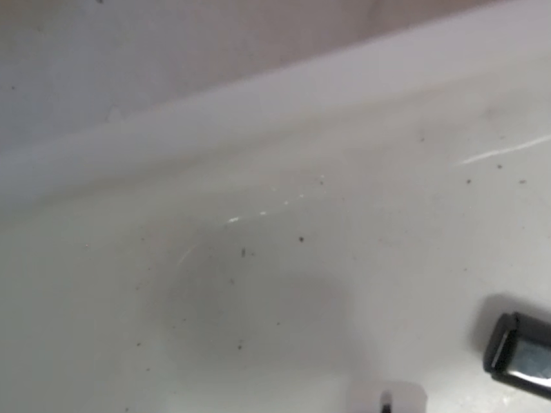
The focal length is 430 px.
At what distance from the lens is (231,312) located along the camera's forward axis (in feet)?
0.404

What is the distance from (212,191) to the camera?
12.1 cm

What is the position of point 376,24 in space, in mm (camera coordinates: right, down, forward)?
(24, -40, 102)

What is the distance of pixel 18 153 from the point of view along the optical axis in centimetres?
13.4

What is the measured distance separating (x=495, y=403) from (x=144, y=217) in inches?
4.16

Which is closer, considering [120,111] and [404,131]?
[404,131]

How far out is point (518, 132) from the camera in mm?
93

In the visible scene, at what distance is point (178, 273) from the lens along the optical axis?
12.6 cm

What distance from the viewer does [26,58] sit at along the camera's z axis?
0.130 metres

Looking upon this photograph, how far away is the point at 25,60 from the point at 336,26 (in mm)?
77

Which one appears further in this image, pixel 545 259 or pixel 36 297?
pixel 36 297

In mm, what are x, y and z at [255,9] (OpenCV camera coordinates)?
(-3, -43, 111)

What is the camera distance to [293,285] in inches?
4.60

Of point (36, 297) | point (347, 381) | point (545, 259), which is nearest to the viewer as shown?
point (545, 259)

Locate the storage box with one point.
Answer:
(52, 401)

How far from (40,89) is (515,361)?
0.440 feet

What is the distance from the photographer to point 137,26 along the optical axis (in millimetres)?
120

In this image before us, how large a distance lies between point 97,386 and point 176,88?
8.4cm
